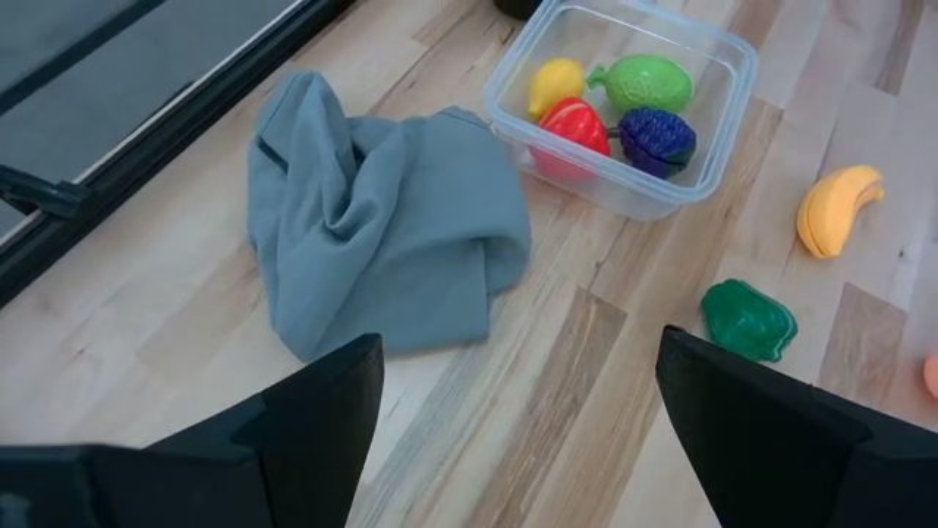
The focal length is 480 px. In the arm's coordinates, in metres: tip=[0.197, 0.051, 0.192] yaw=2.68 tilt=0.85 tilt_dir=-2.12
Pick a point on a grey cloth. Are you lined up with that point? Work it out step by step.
Grey cloth: at (389, 229)
Where the gripper would land if lowered straight down: (459, 458)
Error right in the picture ≈ -0.048 m
Error up in the picture ≈ 0.127 m
Picture right, in the arm's axes = (cos(yaw), sin(yaw)) = (cos(2.68), sin(2.68)) = (-0.895, 0.445)
Picture up, in the arm's axes = (-sin(yaw), cos(yaw)) = (-0.445, -0.895)
Move = error right × picture right + error up × picture up = -0.048 × (-0.895, 0.445) + 0.127 × (-0.445, -0.895) = (-0.014, -0.135) m
New position = tip + move = (0.197, 0.051) + (-0.014, -0.135) = (0.183, -0.084) m
Length of the move = √((-0.014)² + (-0.135)²) = 0.136 m
Lined up (within 0.02 m)? 0.136 ≥ 0.02, so no
